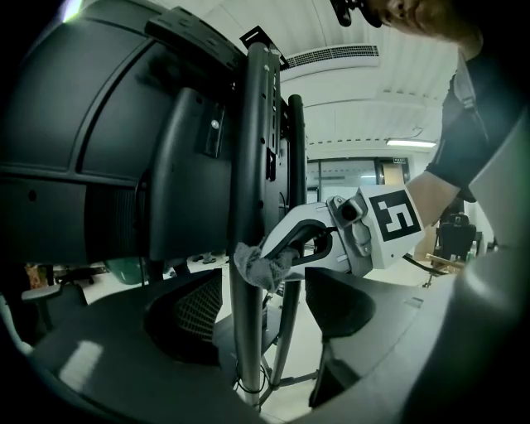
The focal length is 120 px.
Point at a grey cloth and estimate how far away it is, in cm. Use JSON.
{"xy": [260, 267], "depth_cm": 10.7}
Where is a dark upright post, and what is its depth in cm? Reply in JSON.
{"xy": [248, 165], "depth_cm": 15.8}
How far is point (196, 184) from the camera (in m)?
0.193
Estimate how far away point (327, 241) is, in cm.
13.7
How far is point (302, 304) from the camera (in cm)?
125.2
